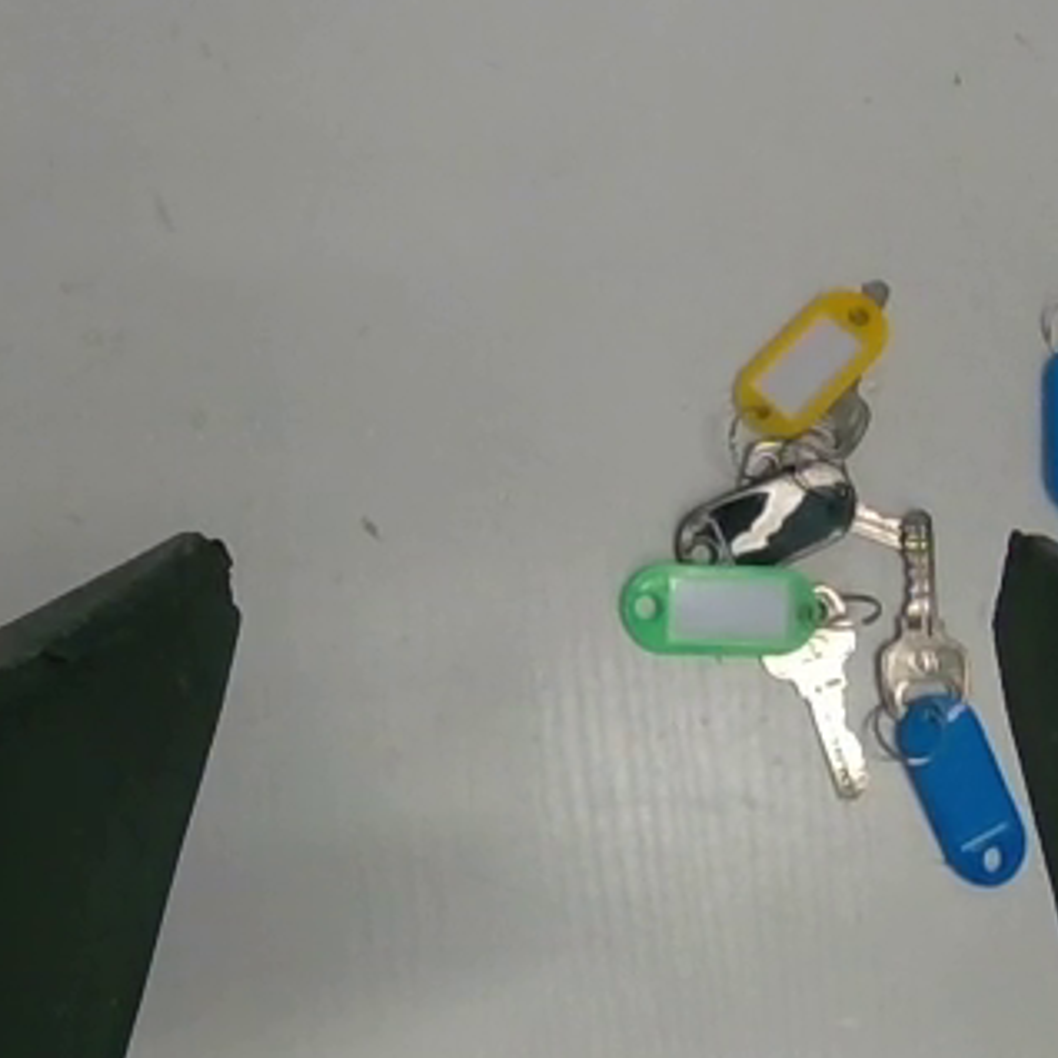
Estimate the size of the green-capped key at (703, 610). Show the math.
Actual size ≈ 5.1 cm
Edge pixels: (620, 607), (823, 615)
Size in pixels = √((823 - 620)² + (615 - 607)²) = 203 px
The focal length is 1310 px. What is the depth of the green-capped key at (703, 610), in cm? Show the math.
Distance from the camera = focal length × actual size / size in pixels = 1310 × 5.1 / 203 = 32.9 cm
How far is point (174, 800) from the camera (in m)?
0.129
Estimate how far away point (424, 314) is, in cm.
32.1
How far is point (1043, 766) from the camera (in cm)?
13.0
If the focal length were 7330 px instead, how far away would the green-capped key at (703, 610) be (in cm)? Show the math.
Distance from the camera = focal length × actual size / size in pixels = 7330 × 5.1 / 203 = 184.2 cm
